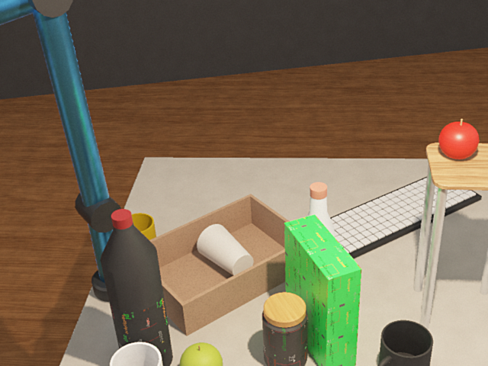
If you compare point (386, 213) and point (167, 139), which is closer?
point (386, 213)

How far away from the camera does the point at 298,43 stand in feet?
11.770

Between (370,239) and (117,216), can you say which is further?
(370,239)

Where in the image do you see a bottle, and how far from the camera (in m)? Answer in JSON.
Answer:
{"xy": [135, 287], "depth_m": 1.033}

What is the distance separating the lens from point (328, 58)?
3.658 m

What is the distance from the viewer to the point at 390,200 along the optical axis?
1512 millimetres

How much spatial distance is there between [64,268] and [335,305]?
1.508m

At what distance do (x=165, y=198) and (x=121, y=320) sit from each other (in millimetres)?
550

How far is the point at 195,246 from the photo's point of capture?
1416 mm

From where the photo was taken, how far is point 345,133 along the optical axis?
3032 mm

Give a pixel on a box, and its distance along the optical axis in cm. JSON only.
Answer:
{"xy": [324, 290], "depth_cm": 103.6}

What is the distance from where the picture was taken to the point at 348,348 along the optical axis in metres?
1.113

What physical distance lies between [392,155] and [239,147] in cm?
66.0

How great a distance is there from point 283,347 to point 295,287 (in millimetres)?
112

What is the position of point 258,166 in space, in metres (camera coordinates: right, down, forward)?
(0.037, -0.041, 1.693)

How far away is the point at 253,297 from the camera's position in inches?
50.81

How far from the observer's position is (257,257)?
4.567ft

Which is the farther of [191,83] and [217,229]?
[191,83]

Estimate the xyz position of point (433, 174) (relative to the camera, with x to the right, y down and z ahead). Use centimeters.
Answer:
(29.4, -1.4, 105.1)
